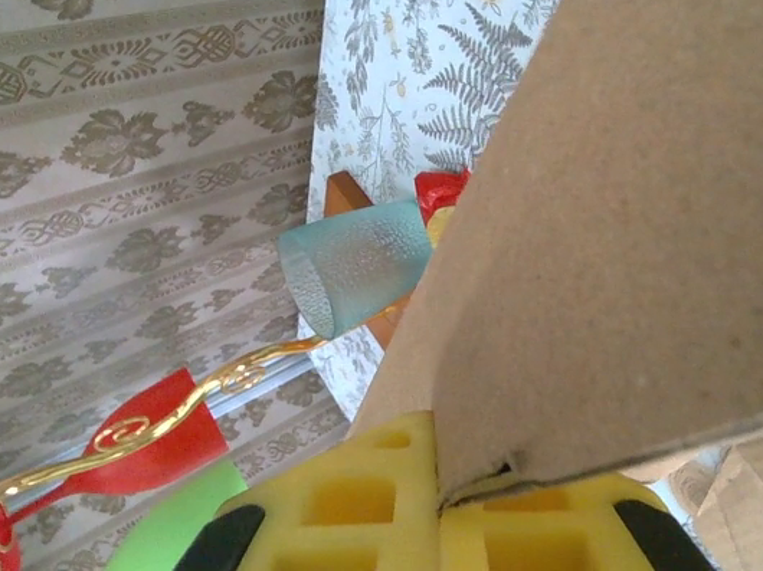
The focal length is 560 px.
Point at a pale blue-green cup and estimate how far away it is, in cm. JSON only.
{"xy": [350, 262], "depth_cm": 34.5}
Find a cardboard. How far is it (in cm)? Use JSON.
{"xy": [654, 282], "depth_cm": 5.6}
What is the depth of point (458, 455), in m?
0.072
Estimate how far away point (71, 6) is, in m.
0.329
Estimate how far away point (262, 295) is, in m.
0.717
